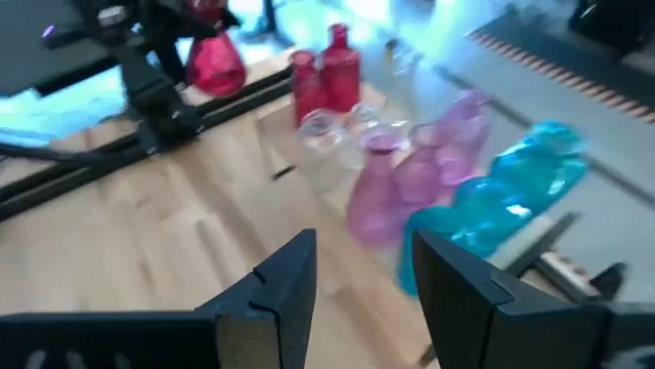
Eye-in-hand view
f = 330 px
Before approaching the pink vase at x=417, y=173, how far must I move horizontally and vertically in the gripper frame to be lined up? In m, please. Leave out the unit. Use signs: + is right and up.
+0.078, -0.060
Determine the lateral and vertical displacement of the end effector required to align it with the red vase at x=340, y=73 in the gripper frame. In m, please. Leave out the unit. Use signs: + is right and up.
-0.003, +0.038
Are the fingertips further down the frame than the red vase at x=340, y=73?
yes
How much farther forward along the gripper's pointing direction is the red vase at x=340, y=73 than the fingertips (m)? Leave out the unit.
0.407
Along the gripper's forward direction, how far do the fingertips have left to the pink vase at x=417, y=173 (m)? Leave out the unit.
0.247
